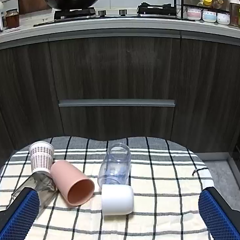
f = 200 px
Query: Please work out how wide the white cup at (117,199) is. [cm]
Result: about 7 centimetres
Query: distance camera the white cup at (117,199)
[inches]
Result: about 16 inches
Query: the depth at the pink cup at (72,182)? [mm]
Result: about 418 millimetres
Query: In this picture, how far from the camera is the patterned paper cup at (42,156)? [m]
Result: about 0.50 metres
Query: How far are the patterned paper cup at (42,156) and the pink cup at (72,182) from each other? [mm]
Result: about 140 millimetres
